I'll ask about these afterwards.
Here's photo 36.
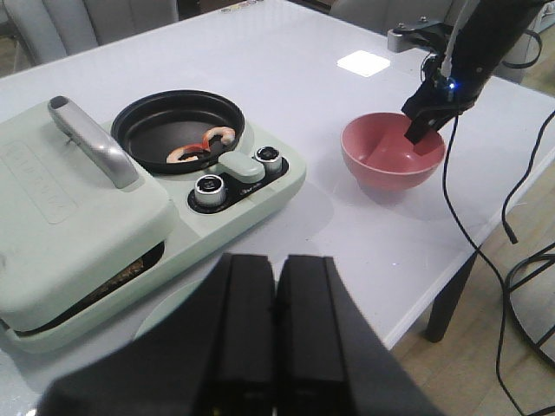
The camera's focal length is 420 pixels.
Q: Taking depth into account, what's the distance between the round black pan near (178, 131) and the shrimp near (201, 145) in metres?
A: Around 0.055m.
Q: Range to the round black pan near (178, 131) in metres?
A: Around 0.579m.
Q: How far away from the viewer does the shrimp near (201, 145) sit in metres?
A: Around 0.546m.
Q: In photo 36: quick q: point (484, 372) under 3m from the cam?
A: Yep.
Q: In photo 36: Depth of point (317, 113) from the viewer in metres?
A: Around 0.716m.
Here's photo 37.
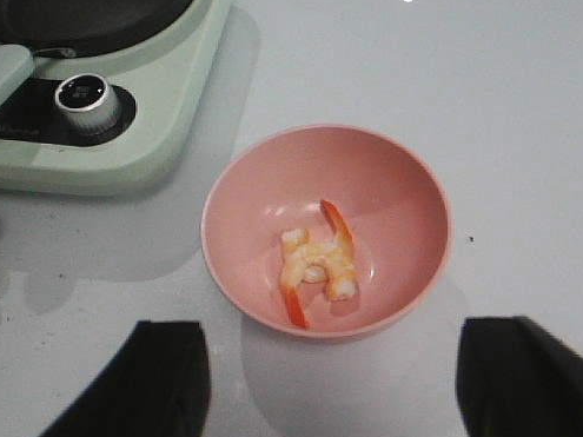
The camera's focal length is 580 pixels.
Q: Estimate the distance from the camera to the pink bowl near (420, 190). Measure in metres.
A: Around 0.335m.
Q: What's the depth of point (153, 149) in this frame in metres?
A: Around 0.348m.
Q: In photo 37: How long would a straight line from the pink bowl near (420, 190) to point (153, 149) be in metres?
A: Around 0.159m.
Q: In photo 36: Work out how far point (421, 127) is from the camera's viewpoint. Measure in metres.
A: Around 0.534m.
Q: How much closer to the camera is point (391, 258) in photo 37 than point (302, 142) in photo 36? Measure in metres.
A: 0.308m.
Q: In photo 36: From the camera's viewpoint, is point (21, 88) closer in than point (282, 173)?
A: Nope.
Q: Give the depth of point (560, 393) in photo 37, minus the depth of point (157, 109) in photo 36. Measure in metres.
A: -0.514m.
